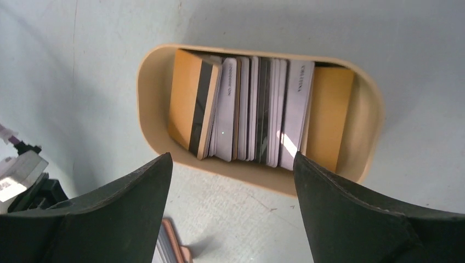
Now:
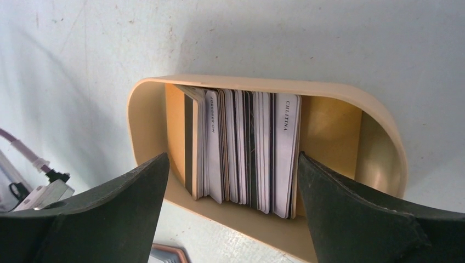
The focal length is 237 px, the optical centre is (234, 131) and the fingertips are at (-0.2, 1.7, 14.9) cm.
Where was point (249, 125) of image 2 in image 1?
[265, 88]
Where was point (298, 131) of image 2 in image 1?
[310, 91]
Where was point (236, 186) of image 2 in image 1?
[245, 145]
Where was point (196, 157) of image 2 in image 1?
[208, 119]
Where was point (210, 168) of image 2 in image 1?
[220, 129]
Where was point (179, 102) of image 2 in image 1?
[193, 68]
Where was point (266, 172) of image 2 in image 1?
[277, 130]
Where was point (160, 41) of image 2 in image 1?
[167, 14]
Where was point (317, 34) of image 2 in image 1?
[316, 20]
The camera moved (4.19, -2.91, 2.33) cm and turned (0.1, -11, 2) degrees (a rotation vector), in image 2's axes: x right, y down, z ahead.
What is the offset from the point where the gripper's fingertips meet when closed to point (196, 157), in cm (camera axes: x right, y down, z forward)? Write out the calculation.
Match in image 1: (208, 119)
Lens distortion: small
With the camera's turn undone = (208, 119) rotated by (-0.1, 11, -2) degrees = (253, 120)
Shift in x = 253 - 196 = 57 px
Pixels from centre = 253 - 234 = 19 px
Depth = (focal length * move right - pixels from centre * move ahead) / shift = (237 * 4.19 - 19 * 2.33) / 57 = (993.03 - 44.27) / 57 = 948.76 / 57 = 16.6 cm
Right of the camera = (x - centre x) * depth / focal length = (196 - 234) * 16.6 / 237 = -2.7 cm
Down from the camera = (y - centre y) * depth / focal length = (157 - 131) * 16.6 / 237 = 1.8 cm
From the fingertips = (right, down, depth) - fingertips = (-2.7, 1.8, 16.6) - (-0.2, 1.7, 14.9) = (-2.5, 0.1, 1.7) cm
Is that point where the fingertips would close? maybe
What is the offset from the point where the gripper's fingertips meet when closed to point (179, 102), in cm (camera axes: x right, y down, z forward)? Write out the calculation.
Match in image 1: (193, 68)
Lens distortion: small
With the camera's turn undone = (193, 68) rotated by (-0.1, 11, -2) degrees = (237, 70)
Shift in x = 237 - 179 = 58 px
Pixels from centre = 237 - 234 = 3 px
Depth = (focal length * move right - pixels from centre * move ahead) / shift = (237 * 4.19 - 3 * 2.33) / 58 = (993.03 - 6.99) / 58 = 986.04 / 58 = 17.0 cm
Right of the camera = (x - centre x) * depth / focal length = (179 - 234) * 17.0 / 237 = -3.9 cm
Down from the camera = (y - centre y) * depth / focal length = (102 - 131) * 17.0 / 237 = -2.1 cm
From the fingertips = (right, down, depth) - fingertips = (-3.9, -2.1, 17.0) - (-0.2, 1.7, 14.9) = (-3.7, -3.8, 2.1) cm
Is that point where the fingertips would close? no
